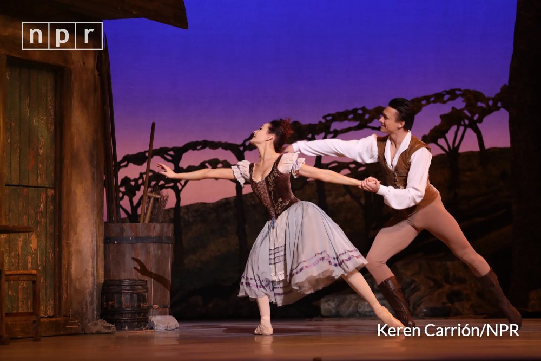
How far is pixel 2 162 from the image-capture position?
11.1 metres

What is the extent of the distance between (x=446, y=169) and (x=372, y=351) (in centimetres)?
1398

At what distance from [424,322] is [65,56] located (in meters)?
3.76

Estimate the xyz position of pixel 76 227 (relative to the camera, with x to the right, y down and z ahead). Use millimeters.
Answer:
(-1582, 382, 12234)

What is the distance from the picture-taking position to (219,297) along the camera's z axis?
67.7 feet

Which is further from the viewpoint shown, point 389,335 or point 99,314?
point 99,314

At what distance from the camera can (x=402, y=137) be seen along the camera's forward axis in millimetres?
10625

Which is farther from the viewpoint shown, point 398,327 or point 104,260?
point 104,260

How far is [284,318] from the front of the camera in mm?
18437

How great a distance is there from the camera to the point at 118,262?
12.8m

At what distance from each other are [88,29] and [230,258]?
954 cm

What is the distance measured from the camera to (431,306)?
1627cm

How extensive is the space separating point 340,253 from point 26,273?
209cm

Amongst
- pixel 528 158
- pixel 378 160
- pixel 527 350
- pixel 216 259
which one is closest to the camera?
pixel 527 350

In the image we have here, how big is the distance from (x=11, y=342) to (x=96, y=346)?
1.47 meters

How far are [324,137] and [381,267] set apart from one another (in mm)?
9131

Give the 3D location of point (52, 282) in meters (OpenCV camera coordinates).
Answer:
(-1.74, 0.81, 11.98)

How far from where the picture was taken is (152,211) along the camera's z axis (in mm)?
14148

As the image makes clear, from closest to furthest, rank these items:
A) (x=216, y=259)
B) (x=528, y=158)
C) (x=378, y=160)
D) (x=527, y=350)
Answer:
(x=527, y=350), (x=378, y=160), (x=528, y=158), (x=216, y=259)

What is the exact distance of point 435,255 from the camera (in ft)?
66.0

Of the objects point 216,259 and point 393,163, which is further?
point 216,259

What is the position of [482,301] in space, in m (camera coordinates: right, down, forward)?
(2.37, 1.35, 16.75)

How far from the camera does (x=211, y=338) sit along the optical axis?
31.8ft
